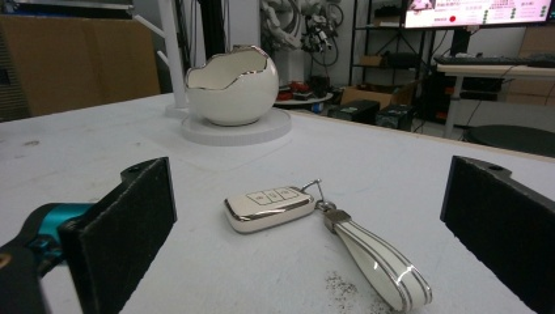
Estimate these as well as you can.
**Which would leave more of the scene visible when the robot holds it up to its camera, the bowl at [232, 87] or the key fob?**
the key fob

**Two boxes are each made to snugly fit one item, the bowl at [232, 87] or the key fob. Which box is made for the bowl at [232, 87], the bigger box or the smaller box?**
the bigger box

